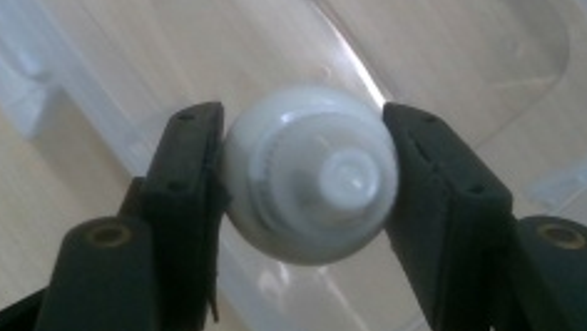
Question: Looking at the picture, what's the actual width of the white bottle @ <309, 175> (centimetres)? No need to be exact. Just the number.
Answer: 3

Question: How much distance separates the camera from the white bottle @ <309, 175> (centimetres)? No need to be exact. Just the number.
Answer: 8

